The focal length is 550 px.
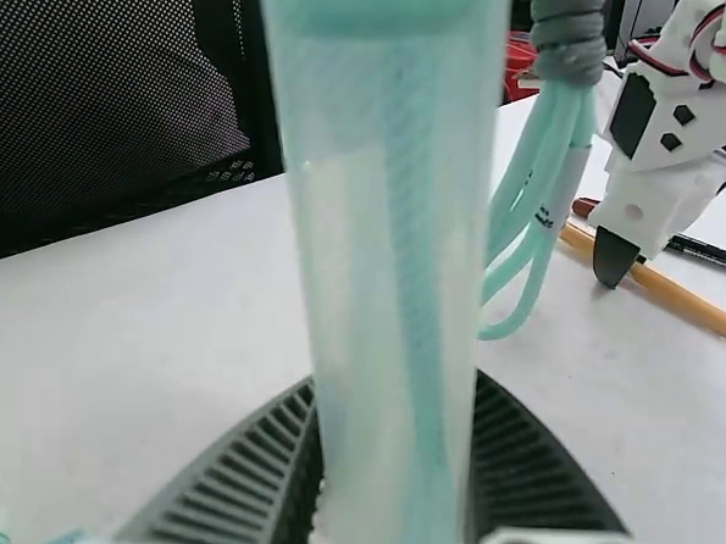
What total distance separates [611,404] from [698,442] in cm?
3.8

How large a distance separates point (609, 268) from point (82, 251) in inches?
14.04

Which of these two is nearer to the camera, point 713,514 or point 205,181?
point 713,514

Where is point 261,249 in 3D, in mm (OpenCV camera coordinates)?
(-72, -16, 391)

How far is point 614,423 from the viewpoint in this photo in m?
0.254

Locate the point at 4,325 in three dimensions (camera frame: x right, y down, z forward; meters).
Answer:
(-0.223, 0.033, 0.349)

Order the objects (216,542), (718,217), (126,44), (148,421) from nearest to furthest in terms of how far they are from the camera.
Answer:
(216,542), (148,421), (718,217), (126,44)

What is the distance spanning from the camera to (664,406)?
259mm

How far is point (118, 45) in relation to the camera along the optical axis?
1.654 ft

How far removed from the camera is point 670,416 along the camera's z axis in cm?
25.5

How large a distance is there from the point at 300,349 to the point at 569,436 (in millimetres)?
145

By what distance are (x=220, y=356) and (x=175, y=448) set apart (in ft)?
0.194

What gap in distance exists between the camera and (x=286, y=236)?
0.402m

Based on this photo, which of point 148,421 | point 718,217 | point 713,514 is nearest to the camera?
point 713,514

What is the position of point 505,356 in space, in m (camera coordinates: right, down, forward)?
(0.076, 0.045, 0.292)

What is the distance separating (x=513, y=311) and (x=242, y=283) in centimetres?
17.3

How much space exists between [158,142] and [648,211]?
469 millimetres

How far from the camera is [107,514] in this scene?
0.792 feet

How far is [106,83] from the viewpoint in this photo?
0.515 m

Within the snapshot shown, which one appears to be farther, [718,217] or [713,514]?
[718,217]

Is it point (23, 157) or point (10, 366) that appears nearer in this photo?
point (10, 366)

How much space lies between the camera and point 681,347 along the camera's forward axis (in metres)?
0.287

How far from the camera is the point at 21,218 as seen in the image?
1.774 ft
